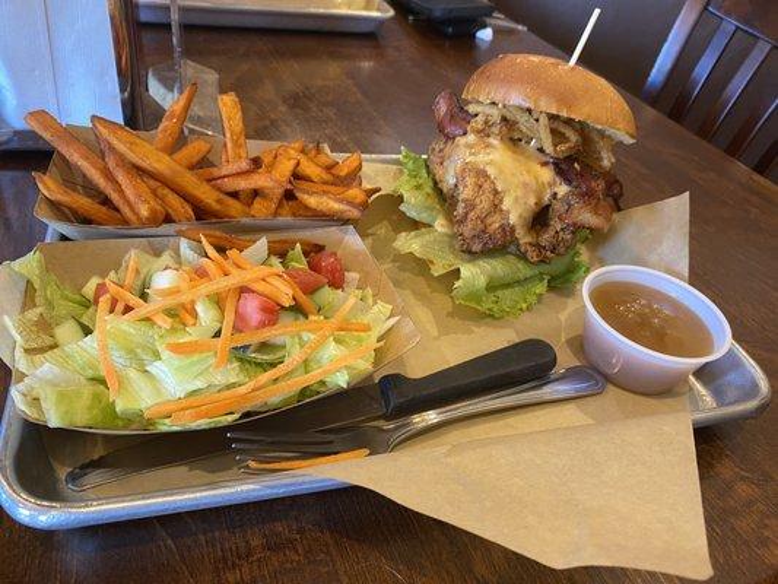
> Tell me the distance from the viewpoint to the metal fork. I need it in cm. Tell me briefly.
Maybe 39.7 cm.
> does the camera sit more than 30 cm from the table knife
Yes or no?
yes
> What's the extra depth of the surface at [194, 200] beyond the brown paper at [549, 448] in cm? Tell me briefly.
Around 7.3 cm, I think.
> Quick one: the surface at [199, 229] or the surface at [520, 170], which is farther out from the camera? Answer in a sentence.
The surface at [520, 170] lies farther out.
